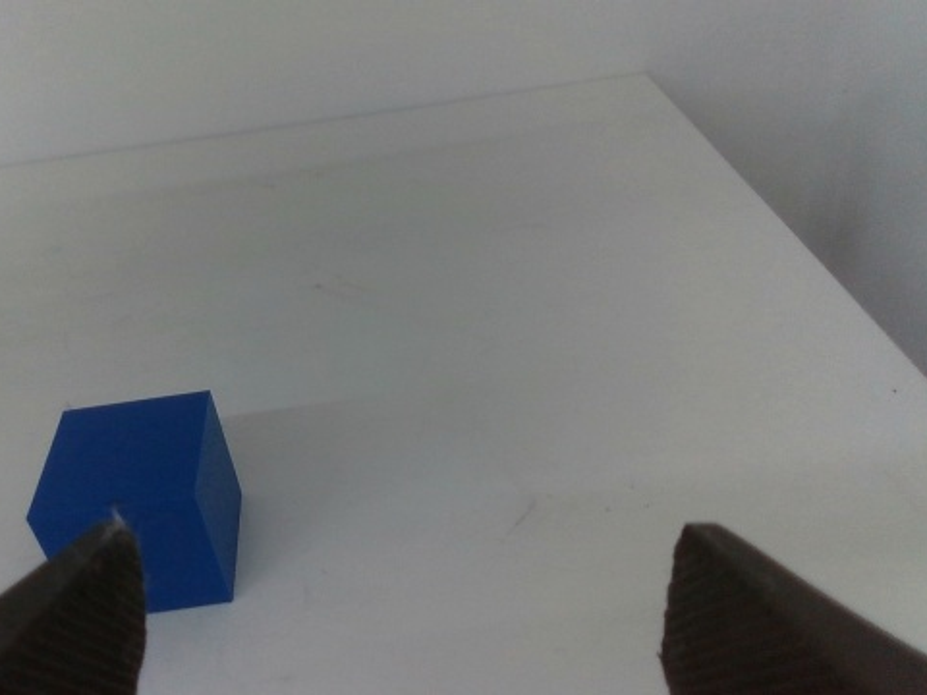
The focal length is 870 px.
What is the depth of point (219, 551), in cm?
26.9
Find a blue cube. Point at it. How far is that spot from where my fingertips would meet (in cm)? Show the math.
Where the fingertips would meet: pixel (402, 587), depth ≈ 11.9 cm
Blue cube: pixel (140, 462), depth ≈ 26.3 cm
Ahead = object depth − fingertip depth = 26.3 − 11.9 = 14.4 cm
Right of the fingertips ≈ -7.0 cm
Down from the fingertips ≈ 0.1 cm
Distance = √(ahead² + right² + down²) = √(14.4² + (-7.0)² + 0.1²) = 16.0 cm
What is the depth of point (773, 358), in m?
0.339
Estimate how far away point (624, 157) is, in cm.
50.2
